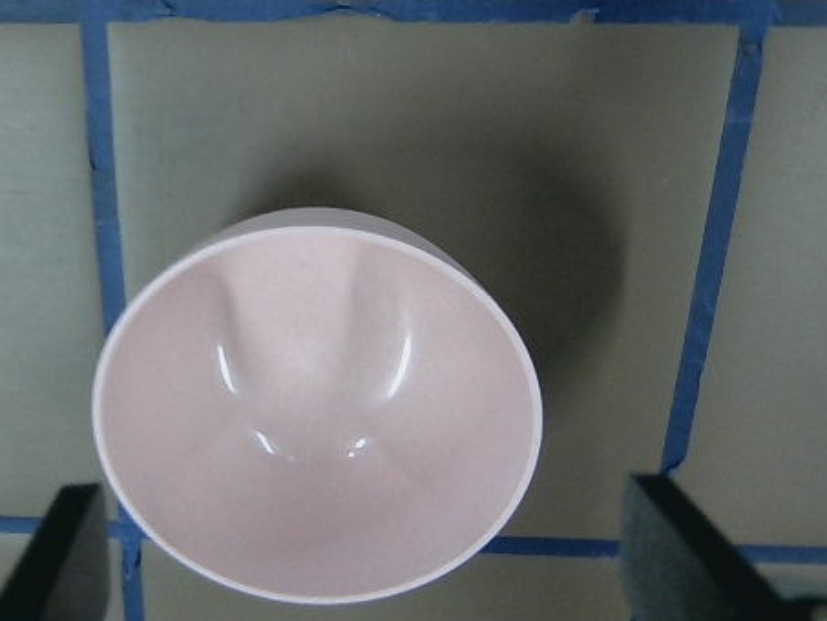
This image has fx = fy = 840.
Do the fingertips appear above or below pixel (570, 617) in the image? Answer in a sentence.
The fingertips appear above pixel (570, 617) in the image.

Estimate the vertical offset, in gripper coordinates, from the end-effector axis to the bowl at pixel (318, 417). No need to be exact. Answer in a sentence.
Move the gripper 2 inches down.

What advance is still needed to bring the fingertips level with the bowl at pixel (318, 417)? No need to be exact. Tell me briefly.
8 inches in the pointing direction.

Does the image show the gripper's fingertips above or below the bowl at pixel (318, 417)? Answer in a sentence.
The gripper's fingertips appear below the bowl at pixel (318, 417) in the image.

